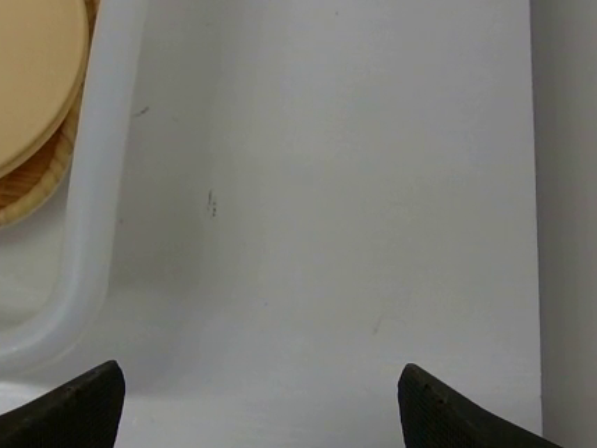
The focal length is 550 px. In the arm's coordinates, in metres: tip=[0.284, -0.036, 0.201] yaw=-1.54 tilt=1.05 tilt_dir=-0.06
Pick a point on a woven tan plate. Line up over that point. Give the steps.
Woven tan plate: at (0, 203)
Spot straight below the gripper: (220, 389)
Error right in the image ≈ -0.125 m
Error up in the image ≈ 0.099 m
Image right, in the arm's axes = (cos(yaw), sin(yaw)) = (cos(-1.54), sin(-1.54)) = (0.031, -1.000)
Image up, in the arm's axes = (-sin(yaw), cos(yaw)) = (1.000, 0.031)
Move = error right × image right + error up × image up = -0.125 × (0.031, -1.000) + 0.099 × (1.000, 0.031) = (0.095, 0.128) m
Goal = tip + move = (0.284, -0.036) + (0.095, 0.128) = (0.379, 0.092) m
Distance to move = √(0.095² + 0.128²) = 0.159 m
Lined up to begin with (within 0.02 m)? 0.159 ≥ 0.02, so no
